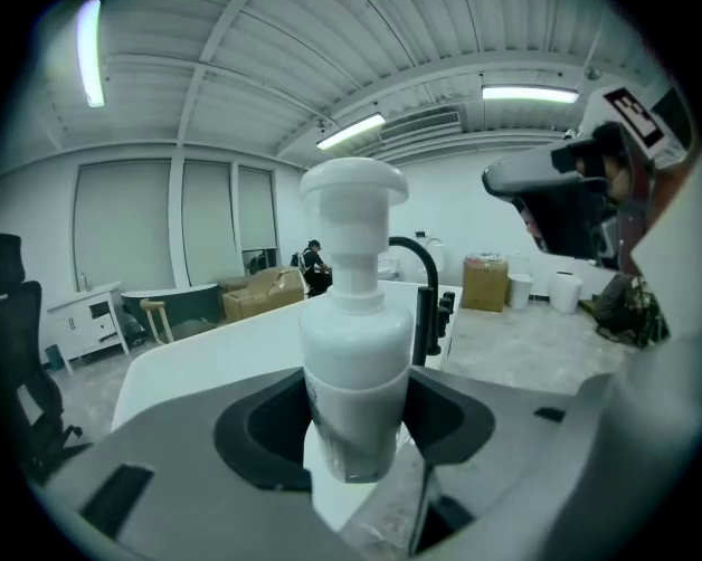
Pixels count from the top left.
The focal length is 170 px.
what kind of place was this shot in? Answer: It's a bright indoor room with white walls, a ribbed ceiling and strip lights, with bathroom-type fixtures and boxes around.
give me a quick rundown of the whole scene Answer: A gripper is holding a white pump bottle up close to the camera, with a white tub-like fixture and a black faucet behind it. Further back there are cardboard boxes, a seated person in dark clothes, a white cabinet and windows with blinds. A black office chair is on the left and another dark device with a black-and-white marker is at the upper right.
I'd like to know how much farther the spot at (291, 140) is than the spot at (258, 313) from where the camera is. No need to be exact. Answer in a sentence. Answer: Compared with the spot at (258, 313), the spot at (291, 140) is farther from the lens by 0.8 m.
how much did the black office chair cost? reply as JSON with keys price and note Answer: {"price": null, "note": "can't tell the chair's price from a photo"}
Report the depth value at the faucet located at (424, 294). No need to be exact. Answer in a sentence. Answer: The distance from the camera to the faucet located at (424, 294) is 0.3 m.
